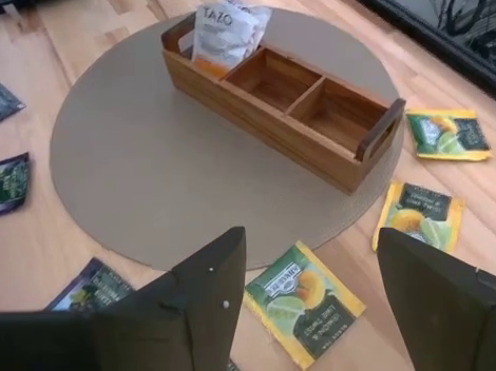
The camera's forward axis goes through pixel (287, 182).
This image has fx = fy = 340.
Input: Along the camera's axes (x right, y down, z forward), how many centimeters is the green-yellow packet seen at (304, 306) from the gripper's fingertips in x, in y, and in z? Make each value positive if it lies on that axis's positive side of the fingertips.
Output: (0.5, 7.6, 15.4)
